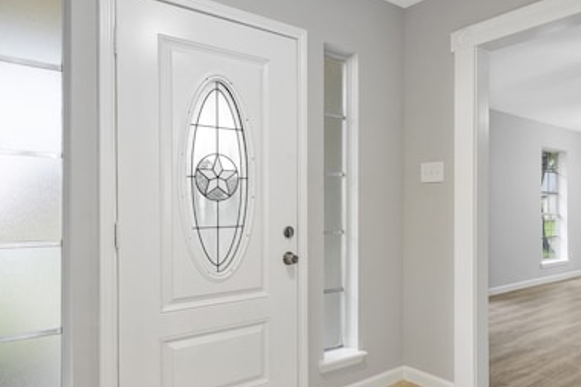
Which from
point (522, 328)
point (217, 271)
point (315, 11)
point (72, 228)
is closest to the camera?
point (72, 228)

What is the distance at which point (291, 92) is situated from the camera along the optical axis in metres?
2.44

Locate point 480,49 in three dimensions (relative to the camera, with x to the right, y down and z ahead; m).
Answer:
(1.14, -0.85, 2.57)

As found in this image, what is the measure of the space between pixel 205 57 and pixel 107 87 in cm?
49

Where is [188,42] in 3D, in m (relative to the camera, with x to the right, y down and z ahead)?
(-0.47, -0.71, 2.12)

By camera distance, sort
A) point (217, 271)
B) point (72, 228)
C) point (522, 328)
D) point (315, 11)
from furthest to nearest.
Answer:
point (522, 328)
point (315, 11)
point (217, 271)
point (72, 228)

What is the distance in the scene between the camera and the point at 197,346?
211 cm

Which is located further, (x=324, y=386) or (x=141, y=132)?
(x=324, y=386)

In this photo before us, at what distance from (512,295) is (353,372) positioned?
4166 mm

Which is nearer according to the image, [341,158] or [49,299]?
[49,299]

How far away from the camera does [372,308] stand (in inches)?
110

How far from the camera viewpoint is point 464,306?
257cm

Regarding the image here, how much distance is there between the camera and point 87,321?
1832 mm

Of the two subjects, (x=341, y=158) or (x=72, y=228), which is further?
(x=341, y=158)

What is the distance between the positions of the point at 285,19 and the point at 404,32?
1.00 metres

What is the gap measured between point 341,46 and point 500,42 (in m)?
0.92

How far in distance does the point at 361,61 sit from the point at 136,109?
4.76 ft

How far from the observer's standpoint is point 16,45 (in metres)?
1.83

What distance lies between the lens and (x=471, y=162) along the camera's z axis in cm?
254

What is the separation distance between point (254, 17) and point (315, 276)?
144 cm

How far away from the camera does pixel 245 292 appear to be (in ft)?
7.41

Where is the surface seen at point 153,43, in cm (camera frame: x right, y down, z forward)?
(-60, -67, 203)

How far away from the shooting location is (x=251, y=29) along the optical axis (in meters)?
2.32
